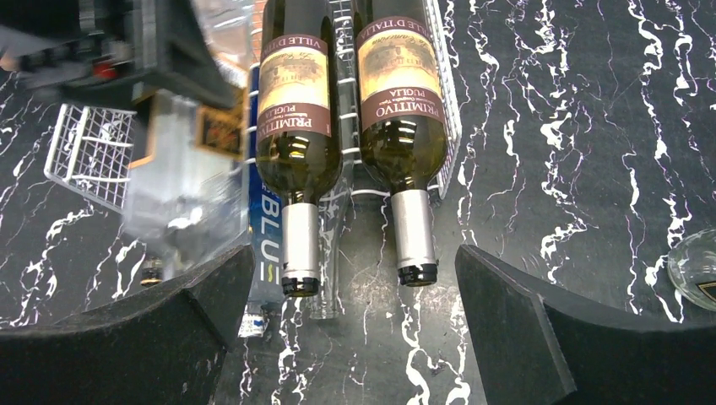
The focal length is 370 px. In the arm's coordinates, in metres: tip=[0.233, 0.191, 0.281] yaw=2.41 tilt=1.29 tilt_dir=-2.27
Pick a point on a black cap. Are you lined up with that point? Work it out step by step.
Black cap: at (419, 274)
Where the gripper would land if it went straight down: (382, 322)
Offset right in the picture ≈ 0.033 m
Offset up in the picture ≈ 0.016 m
Picture right, in the arm's axes = (cos(yaw), sin(yaw)) = (cos(2.41), sin(2.41)) = (-0.744, 0.668)
Picture up, in the arm's axes = (-sin(yaw), cos(yaw)) = (-0.668, -0.744)
Move = offset right × picture right + offset up × picture up = 0.033 × (-0.744, 0.668) + 0.016 × (-0.668, -0.744) = (-0.035, 0.010) m
Goal = tip + move = (0.233, 0.191) + (-0.035, 0.010) = (0.198, 0.201) m
Distance to move = √((-0.035)² + 0.010²) = 0.036 m
Lined up (within 0.02 m)? 0.036 ≥ 0.02, so no
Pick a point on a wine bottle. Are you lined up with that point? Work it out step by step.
Wine bottle: at (299, 158)
Where the gripper would land if it went straight down: (382, 322)
Offset right in the picture ≈ -0.054 m
Offset up in the picture ≈ 0.106 m
Picture right, in the arm's axes = (cos(yaw), sin(yaw)) = (cos(2.41), sin(2.41)) = (-0.744, 0.668)
Picture up, in the arm's axes = (-sin(yaw), cos(yaw)) = (-0.668, -0.744)
Move = offset right × picture right + offset up × picture up = -0.054 × (-0.744, 0.668) + 0.106 × (-0.668, -0.744) = (-0.031, -0.115) m
Goal = tip + move = (0.233, 0.191) + (-0.031, -0.115) = (0.202, 0.076) m
Distance to move = √((-0.031)² + (-0.115)²) = 0.119 m
Lined up (within 0.02 m)? 0.119 ≥ 0.02, so no
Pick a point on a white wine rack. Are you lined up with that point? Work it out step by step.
White wine rack: at (90, 147)
Where the gripper would land if it went straight down: (382, 322)
Offset right in the picture ≈ -0.288 m
Offset up in the picture ≈ 0.164 m
Picture right, in the arm's axes = (cos(yaw), sin(yaw)) = (cos(2.41), sin(2.41)) = (-0.744, 0.668)
Picture up, in the arm's axes = (-sin(yaw), cos(yaw)) = (-0.668, -0.744)
Move = offset right × picture right + offset up × picture up = -0.288 × (-0.744, 0.668) + 0.164 × (-0.668, -0.744) = (0.105, -0.314) m
Goal = tip + move = (0.233, 0.191) + (0.105, -0.314) = (0.338, -0.123) m
Distance to move = √(0.105² + (-0.314)²) = 0.331 m
Lined up (within 0.02 m)? 0.331 ≥ 0.02, so no
